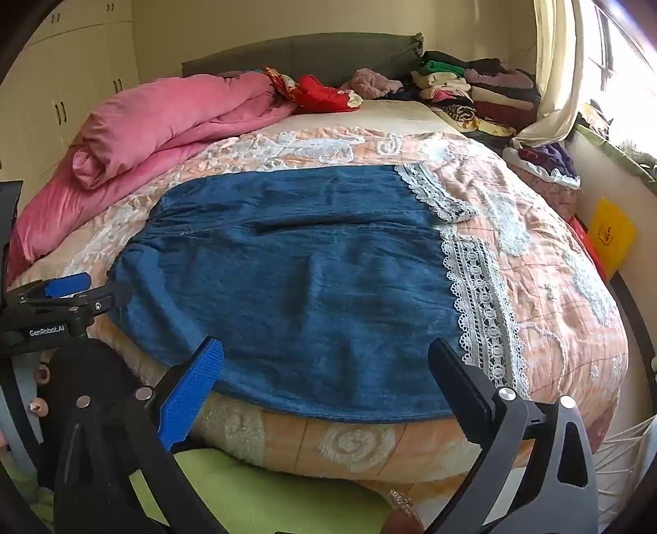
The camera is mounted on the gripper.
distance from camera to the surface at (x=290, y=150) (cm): 57
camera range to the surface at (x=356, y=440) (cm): 18
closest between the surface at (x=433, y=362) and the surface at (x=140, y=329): surface at (x=433, y=362)
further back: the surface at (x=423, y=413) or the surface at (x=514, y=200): surface at (x=514, y=200)
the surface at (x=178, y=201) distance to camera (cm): 37
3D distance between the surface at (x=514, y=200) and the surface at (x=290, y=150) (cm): 51
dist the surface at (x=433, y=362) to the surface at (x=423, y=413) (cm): 11
